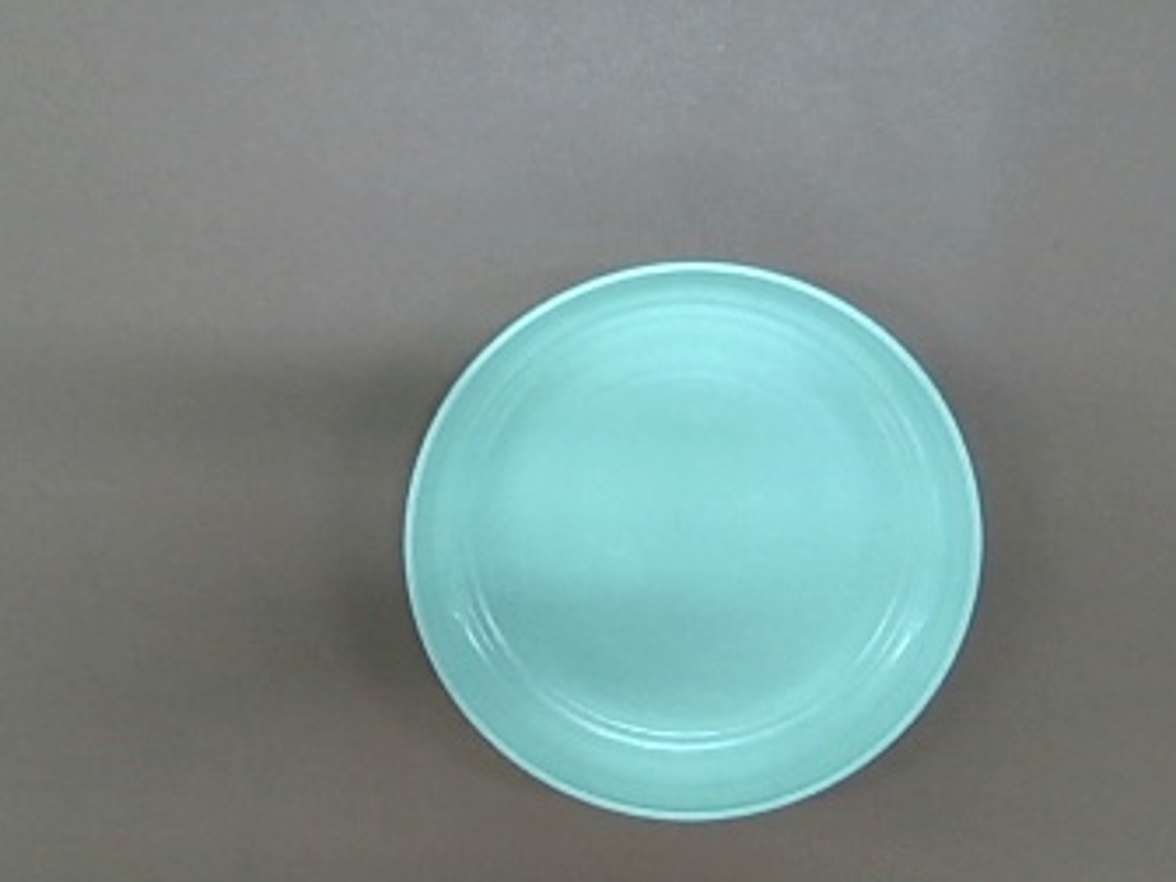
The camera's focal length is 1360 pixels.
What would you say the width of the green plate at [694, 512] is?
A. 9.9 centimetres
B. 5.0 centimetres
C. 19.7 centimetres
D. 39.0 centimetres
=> C.
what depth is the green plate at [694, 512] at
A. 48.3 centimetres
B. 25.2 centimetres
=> A.
